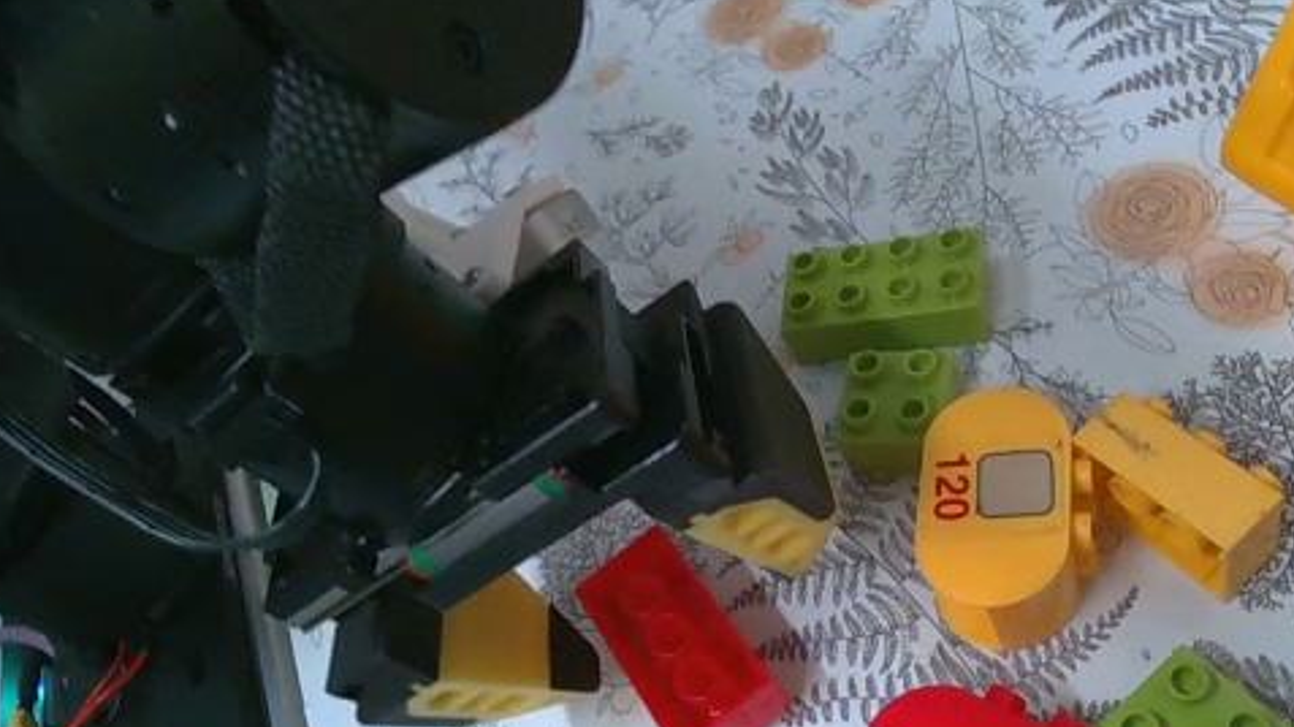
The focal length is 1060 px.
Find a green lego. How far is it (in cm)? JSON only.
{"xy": [910, 291], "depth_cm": 32.3}
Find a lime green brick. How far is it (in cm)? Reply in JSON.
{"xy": [896, 391], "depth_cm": 31.2}
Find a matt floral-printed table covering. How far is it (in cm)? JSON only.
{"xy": [874, 25], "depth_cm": 42.8}
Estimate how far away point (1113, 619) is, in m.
0.275
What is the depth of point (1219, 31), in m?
0.364
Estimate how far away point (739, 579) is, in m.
0.320
